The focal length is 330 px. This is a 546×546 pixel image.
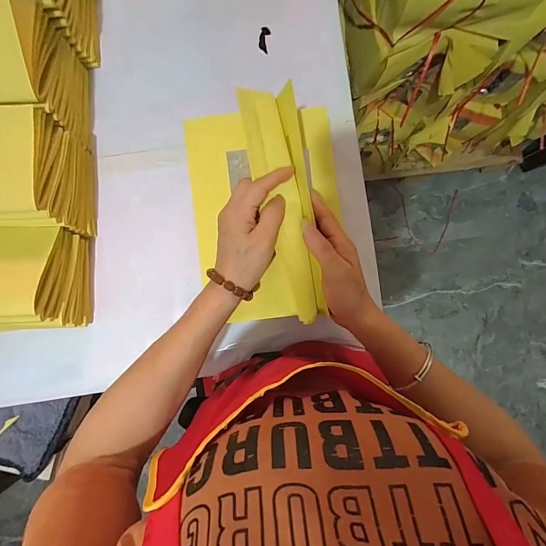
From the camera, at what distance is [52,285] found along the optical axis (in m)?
0.39

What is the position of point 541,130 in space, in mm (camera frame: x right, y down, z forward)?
(820, -436, 1002)

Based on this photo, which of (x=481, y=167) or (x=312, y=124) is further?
(x=481, y=167)

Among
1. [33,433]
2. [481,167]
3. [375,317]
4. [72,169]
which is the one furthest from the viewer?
[481,167]

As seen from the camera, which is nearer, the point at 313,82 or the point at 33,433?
the point at 313,82

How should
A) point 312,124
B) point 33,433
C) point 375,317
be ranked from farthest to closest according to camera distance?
point 33,433, point 312,124, point 375,317

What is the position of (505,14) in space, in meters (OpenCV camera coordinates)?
(0.384, -0.428, 0.541)

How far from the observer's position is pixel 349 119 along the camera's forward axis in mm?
462

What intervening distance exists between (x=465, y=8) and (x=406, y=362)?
0.57m

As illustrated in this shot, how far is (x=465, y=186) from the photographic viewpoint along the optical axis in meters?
1.38

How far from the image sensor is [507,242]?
4.536 ft

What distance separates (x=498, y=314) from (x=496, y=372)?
0.25 meters

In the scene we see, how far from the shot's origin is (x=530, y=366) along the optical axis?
4.544 feet

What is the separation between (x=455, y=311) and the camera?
4.497 feet

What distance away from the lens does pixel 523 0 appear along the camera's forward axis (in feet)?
1.69

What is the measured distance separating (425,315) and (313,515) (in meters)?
1.37

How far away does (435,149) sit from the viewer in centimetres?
117.8

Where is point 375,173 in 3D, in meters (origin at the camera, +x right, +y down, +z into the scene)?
(0.394, -0.383, 1.264)

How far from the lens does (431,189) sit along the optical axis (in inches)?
53.11

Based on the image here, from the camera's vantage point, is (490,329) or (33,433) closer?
(33,433)

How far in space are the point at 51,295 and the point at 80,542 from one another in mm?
271

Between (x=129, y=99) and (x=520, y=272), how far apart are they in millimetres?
1531

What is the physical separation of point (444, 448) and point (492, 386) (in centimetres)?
147.1
